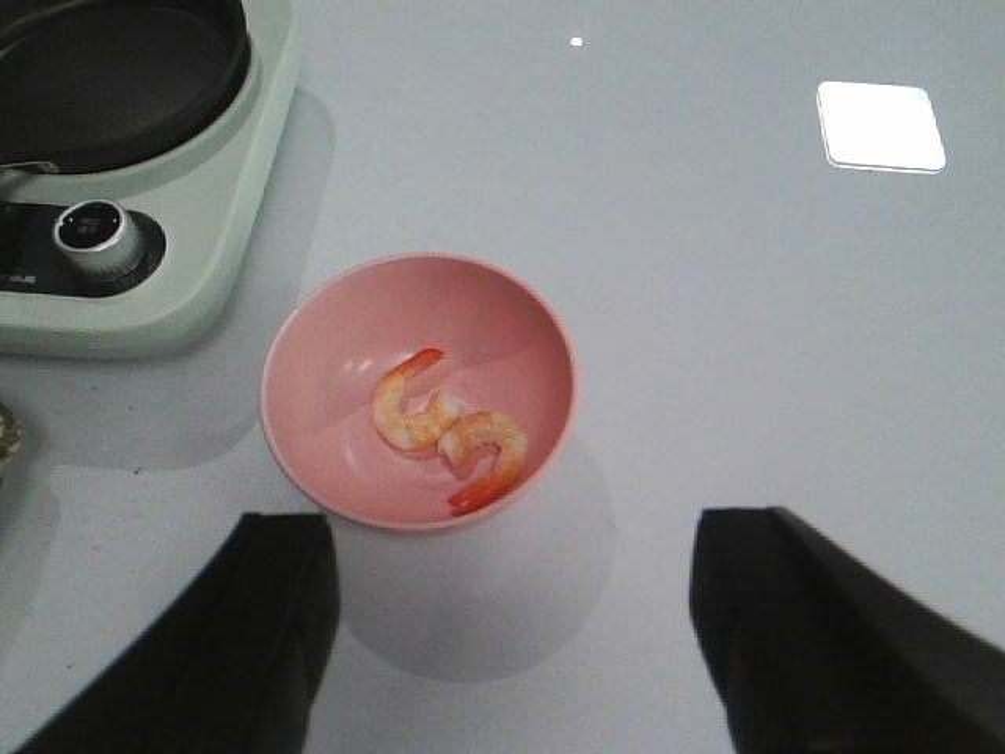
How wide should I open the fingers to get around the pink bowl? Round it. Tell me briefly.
Maybe 13 cm.
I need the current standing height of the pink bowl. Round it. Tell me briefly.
I'd say 6 cm.
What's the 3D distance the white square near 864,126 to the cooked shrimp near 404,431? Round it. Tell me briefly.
About 36 cm, straight-line.
